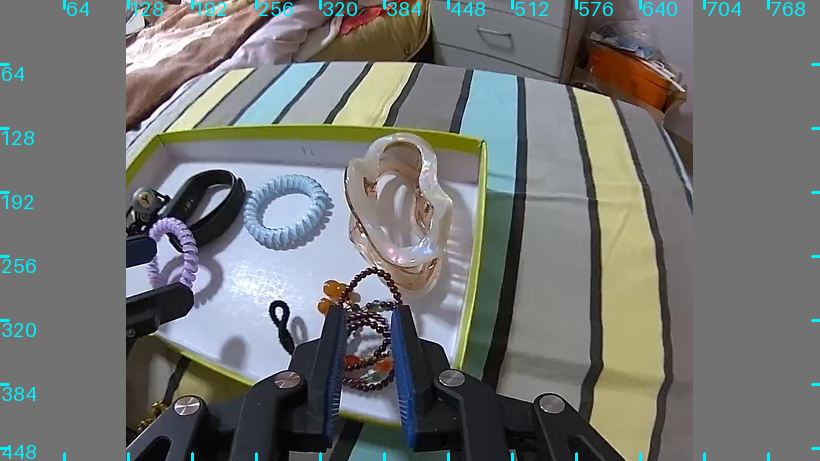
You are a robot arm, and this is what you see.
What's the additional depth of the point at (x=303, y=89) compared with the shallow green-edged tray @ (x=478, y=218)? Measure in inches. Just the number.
5.6
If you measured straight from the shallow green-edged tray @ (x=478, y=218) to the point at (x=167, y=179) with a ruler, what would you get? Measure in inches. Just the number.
10.3
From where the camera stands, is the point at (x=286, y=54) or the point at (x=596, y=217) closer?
point at (x=596, y=217)
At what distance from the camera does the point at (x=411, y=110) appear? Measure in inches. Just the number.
10.3
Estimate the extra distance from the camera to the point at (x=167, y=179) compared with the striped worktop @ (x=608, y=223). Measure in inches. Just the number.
1.8
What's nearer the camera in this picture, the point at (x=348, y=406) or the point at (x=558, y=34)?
point at (x=348, y=406)
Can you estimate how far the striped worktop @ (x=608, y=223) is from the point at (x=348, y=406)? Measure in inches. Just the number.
7.3
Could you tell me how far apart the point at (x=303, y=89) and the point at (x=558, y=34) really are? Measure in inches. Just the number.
26.3
